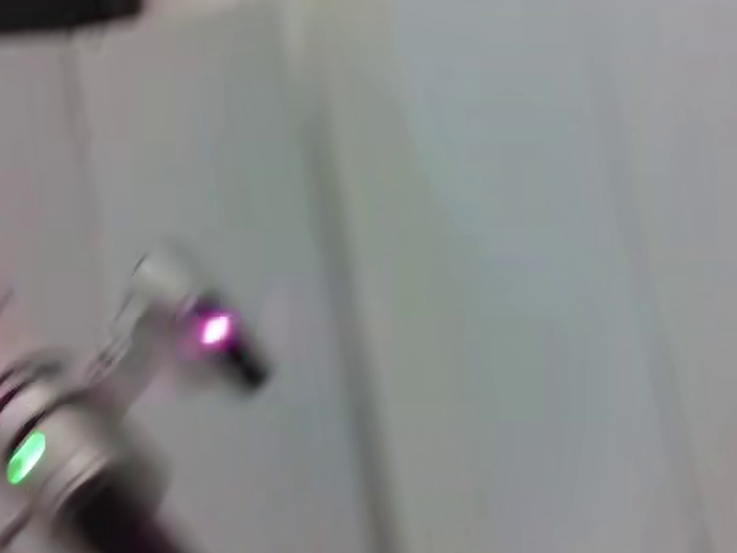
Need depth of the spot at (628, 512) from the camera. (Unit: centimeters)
about 67.9 centimeters
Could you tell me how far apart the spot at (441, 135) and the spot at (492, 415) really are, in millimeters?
about 317 millimeters
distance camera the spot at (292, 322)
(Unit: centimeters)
about 131.8 centimeters
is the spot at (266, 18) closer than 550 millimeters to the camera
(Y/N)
N
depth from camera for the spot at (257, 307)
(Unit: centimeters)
about 132.6 centimeters
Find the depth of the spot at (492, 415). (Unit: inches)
about 35.9 inches
